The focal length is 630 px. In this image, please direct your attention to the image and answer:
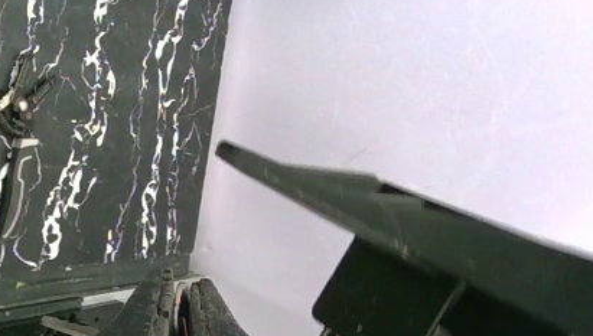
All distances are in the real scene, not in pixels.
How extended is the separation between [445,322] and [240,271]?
648 millimetres

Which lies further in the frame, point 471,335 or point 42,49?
point 42,49

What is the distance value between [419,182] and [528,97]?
14.3 centimetres

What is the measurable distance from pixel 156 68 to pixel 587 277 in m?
0.588

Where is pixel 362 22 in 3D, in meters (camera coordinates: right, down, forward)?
(0.076, -0.175, 0.794)

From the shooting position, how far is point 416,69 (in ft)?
2.511

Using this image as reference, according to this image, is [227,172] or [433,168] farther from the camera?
[227,172]

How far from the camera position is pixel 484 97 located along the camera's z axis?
2.415 ft

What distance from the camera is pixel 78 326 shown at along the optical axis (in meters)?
0.609

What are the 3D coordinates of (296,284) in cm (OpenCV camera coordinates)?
(-0.2, 15.1, 80.9)

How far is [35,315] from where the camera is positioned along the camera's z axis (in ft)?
1.887

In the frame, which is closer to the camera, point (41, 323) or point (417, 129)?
point (41, 323)

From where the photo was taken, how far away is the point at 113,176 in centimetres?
65.8

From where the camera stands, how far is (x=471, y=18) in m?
0.748

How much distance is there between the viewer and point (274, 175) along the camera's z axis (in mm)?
195

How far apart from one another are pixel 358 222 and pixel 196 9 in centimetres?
61.7

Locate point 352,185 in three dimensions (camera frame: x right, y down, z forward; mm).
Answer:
(20, 7, 243)

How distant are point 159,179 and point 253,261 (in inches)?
7.24

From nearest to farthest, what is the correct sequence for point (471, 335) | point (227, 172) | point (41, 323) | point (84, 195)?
point (471, 335) → point (41, 323) → point (84, 195) → point (227, 172)

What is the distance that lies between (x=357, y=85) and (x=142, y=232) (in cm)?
31.6

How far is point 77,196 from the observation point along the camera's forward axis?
609 millimetres

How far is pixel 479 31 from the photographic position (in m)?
0.743

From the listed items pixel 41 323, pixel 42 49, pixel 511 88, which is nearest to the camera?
pixel 42 49
